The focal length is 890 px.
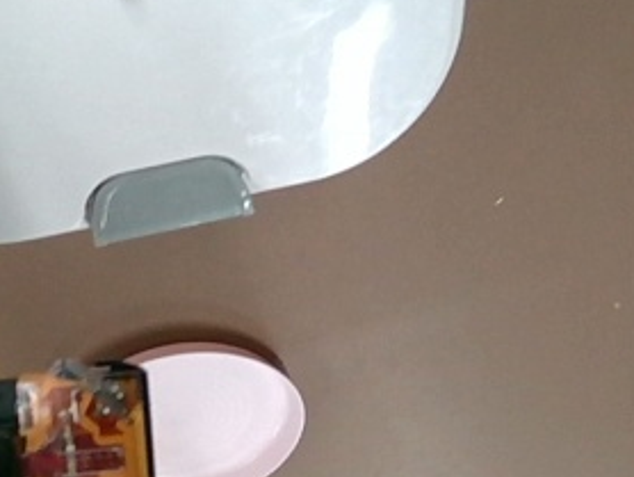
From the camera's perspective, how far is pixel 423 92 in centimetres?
34.6

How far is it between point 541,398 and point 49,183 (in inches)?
21.50

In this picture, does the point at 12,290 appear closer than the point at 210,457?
Yes

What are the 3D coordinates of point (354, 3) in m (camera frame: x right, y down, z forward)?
(0.012, -0.080, 0.314)

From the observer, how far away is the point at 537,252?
64.6cm

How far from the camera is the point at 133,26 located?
292 mm

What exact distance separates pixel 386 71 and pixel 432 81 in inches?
0.78

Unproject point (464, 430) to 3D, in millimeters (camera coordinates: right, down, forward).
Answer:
(122, 162, 763)

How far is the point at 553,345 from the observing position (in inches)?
28.30

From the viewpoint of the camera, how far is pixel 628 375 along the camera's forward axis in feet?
2.525

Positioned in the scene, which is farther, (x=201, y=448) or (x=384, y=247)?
(x=201, y=448)

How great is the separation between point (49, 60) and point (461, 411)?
53.9 centimetres

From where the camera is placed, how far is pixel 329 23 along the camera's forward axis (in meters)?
0.316

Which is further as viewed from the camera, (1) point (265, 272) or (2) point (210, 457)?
(2) point (210, 457)

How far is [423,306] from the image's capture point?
65.0 cm

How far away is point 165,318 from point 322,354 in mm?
128

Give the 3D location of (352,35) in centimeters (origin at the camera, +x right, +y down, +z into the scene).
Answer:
(1.1, -7.1, 32.1)

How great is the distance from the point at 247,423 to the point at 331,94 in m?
0.390

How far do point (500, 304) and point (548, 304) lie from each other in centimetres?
4.0

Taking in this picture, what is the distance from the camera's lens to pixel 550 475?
84.3 cm

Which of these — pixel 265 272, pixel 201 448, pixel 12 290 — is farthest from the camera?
pixel 201 448

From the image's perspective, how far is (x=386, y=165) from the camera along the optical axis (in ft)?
1.838

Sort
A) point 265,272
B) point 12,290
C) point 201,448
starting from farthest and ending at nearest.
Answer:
point 201,448, point 265,272, point 12,290
